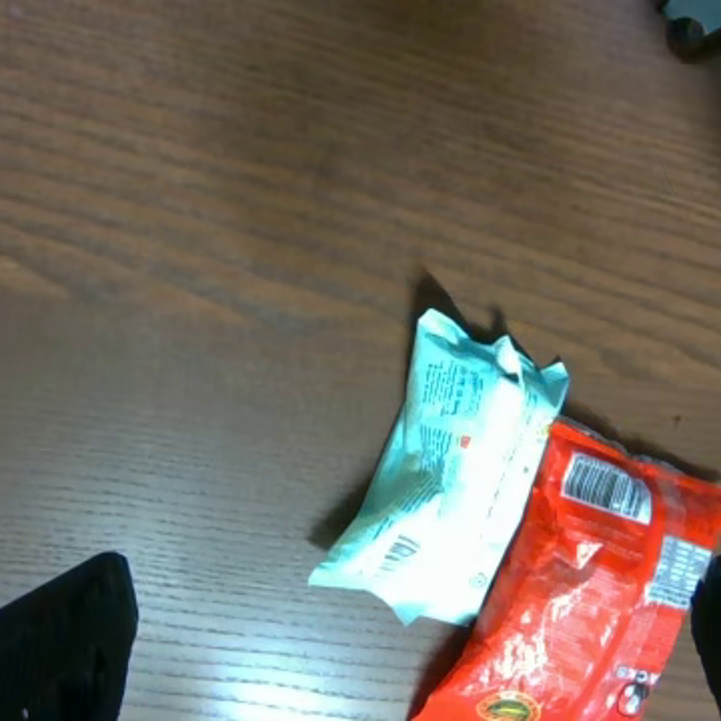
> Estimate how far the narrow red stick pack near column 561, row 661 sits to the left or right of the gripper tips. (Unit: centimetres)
right: 6.8cm
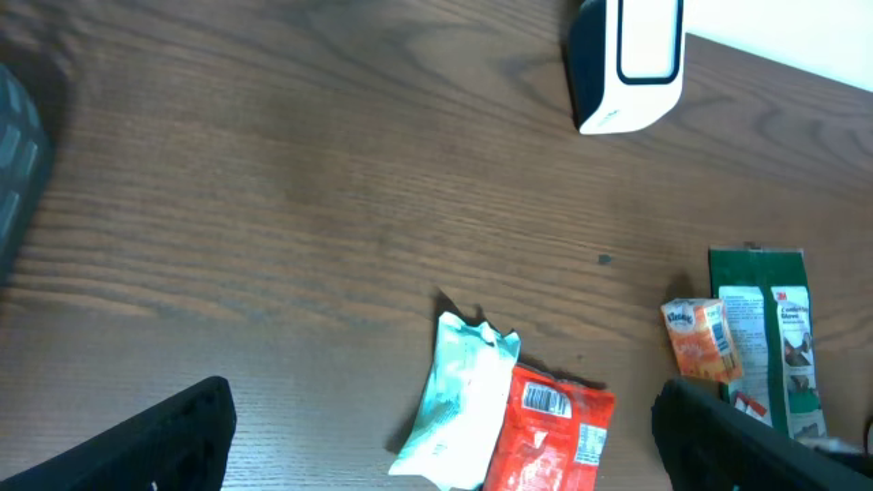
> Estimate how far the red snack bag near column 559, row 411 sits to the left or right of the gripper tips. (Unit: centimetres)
right: 9.9cm
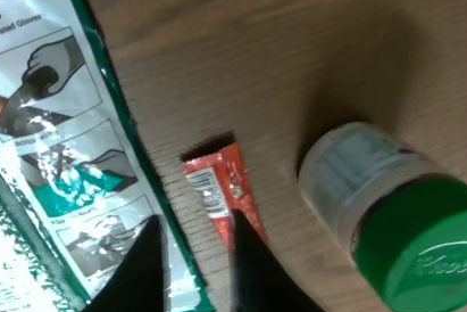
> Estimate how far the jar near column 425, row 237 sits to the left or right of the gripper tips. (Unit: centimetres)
right: 9.9cm
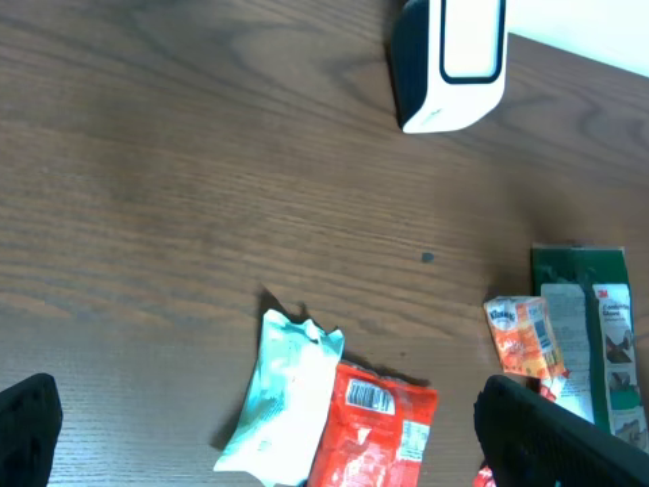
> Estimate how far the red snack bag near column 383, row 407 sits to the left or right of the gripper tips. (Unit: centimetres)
right: 9.9cm
